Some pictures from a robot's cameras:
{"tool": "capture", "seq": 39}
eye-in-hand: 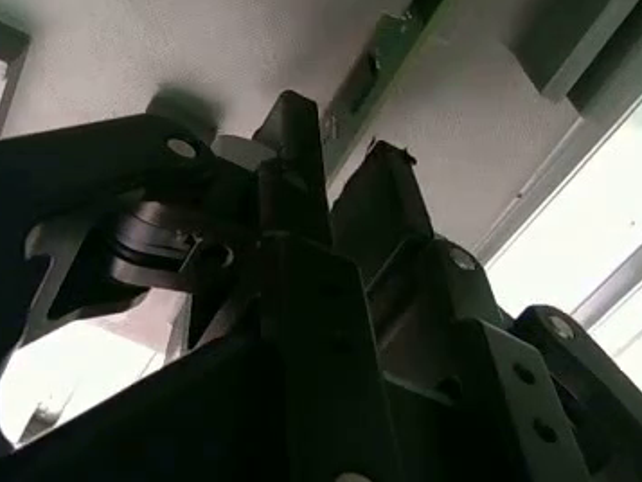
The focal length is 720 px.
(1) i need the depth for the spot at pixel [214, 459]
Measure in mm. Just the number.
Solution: 73
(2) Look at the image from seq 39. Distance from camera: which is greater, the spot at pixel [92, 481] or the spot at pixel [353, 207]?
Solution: spot at pixel [353, 207]
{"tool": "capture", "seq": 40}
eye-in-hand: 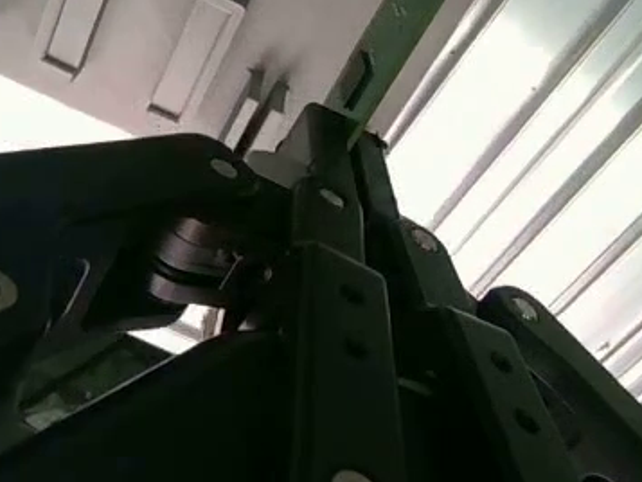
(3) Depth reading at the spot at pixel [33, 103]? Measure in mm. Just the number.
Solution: 287
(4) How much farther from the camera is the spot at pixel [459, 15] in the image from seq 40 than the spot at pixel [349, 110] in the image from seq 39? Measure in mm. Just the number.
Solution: 106
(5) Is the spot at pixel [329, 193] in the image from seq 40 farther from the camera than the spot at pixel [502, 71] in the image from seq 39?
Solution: Nope.
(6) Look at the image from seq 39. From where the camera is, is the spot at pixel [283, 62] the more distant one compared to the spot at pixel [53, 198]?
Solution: Yep.
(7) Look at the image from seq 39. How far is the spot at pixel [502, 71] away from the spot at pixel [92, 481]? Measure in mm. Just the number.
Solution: 126
